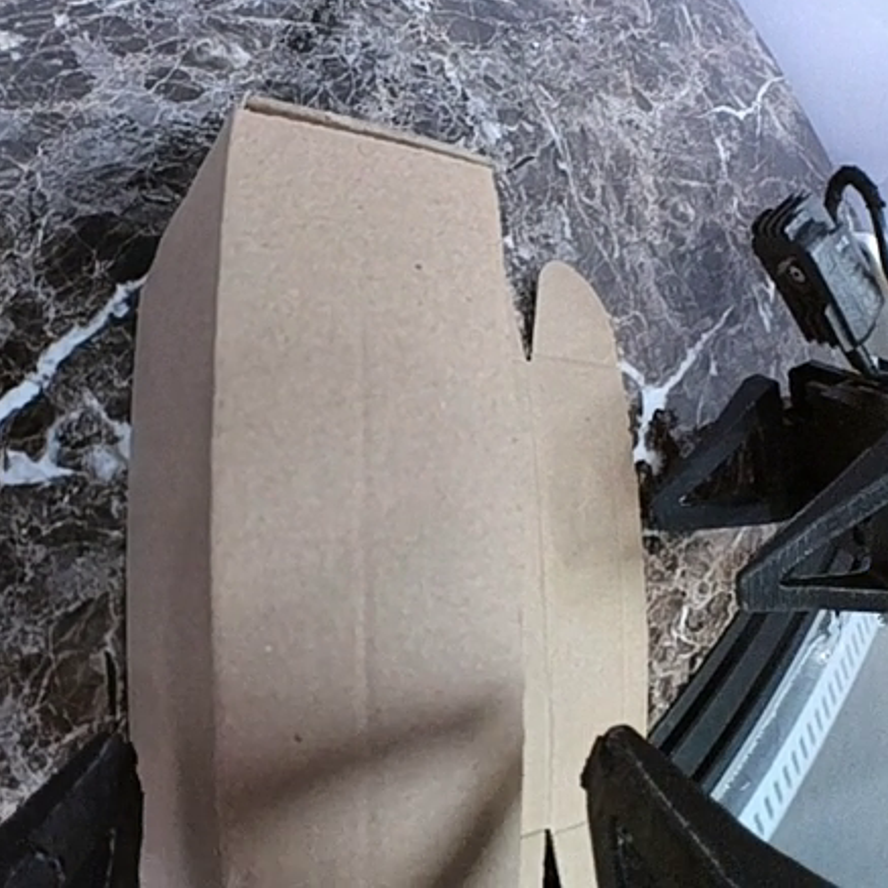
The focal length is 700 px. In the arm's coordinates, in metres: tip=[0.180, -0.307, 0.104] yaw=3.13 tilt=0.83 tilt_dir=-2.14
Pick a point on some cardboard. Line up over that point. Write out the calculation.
Cardboard: pixel (348, 537)
Spot straight below the gripper: (362, 767)
Error right in the image ≈ -0.001 m
Error up in the image ≈ 0.035 m
Image right, in the arm's axes = (cos(yaw), sin(yaw)) = (cos(3.13), sin(3.13)) = (-1.000, 0.012)
Image up, in the arm's axes = (-sin(yaw), cos(yaw)) = (-0.012, -1.000)
Move = error right × image right + error up × image up = -0.001 × (-1.000, 0.012) + 0.035 × (-0.012, -1.000) = (0.001, -0.035) m
New position = tip + move = (0.180, -0.307) + (0.001, -0.035) = (0.181, -0.342) m
Distance to move = √(0.001² + (-0.035)²) = 0.035 m
Lined up to begin with (within 0.02 m)? 0.035 ≥ 0.02, so no
